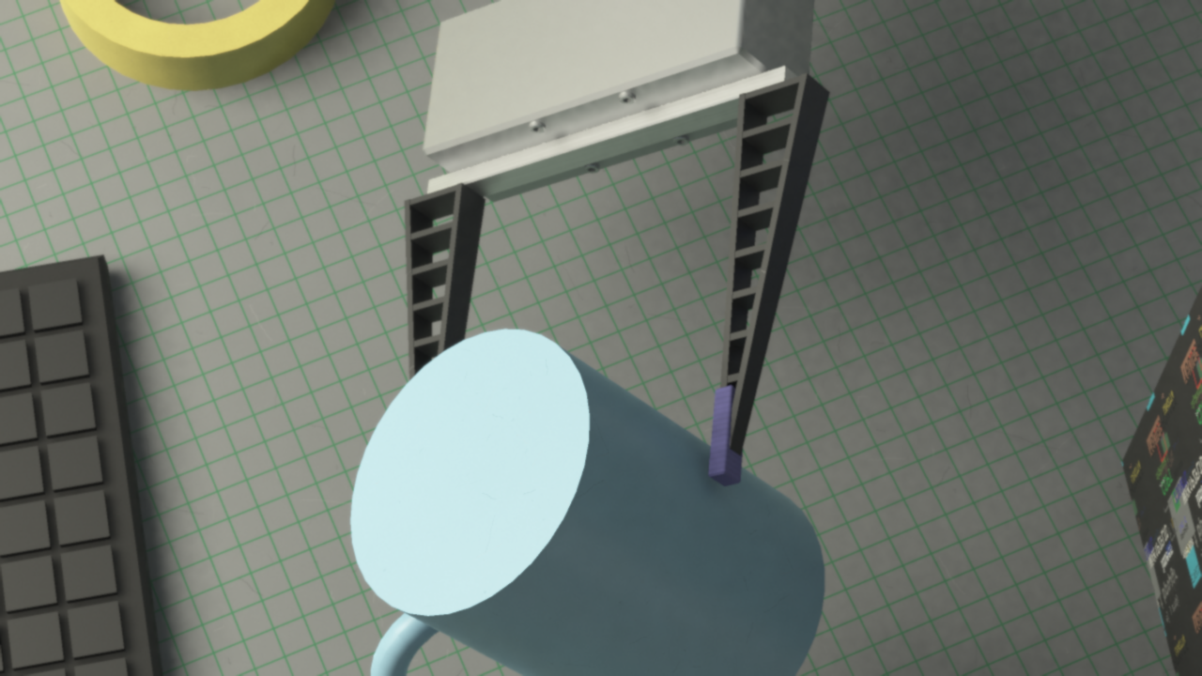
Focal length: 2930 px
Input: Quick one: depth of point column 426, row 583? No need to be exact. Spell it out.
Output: Seventy-seven centimetres
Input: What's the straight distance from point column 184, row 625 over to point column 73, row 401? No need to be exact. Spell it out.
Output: Eight centimetres
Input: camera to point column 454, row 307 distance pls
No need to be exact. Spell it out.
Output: Eighty-nine centimetres
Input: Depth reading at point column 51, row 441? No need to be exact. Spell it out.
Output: Ninety-five centimetres
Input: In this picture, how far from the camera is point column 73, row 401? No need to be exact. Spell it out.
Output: Ninety-five centimetres
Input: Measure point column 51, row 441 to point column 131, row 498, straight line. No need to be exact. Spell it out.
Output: Three centimetres
